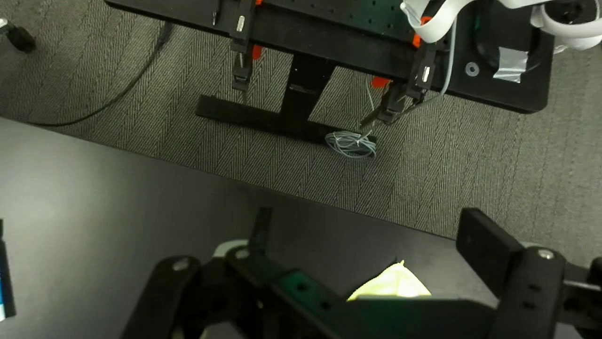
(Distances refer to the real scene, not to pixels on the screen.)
how far the spot at <258, 182> from the spot at <350, 76>
20.9 inches
how far the spot at <51, 84> from the spot at <576, 153>
77.3 inches
how far the spot at <124, 60> from the spot at <91, 105>
7.5 inches
Find the distance between the spot at <124, 60> and the camera.
47.1 inches
Say which is nearer to the lens: the spot at <258, 182> or the spot at <572, 149>.
the spot at <258, 182>
33 inches — is the spot at <91, 105> closer than that to the camera?
no
Compared with the spot at <576, 153>, is the spot at <51, 84> closer to the camera?
yes
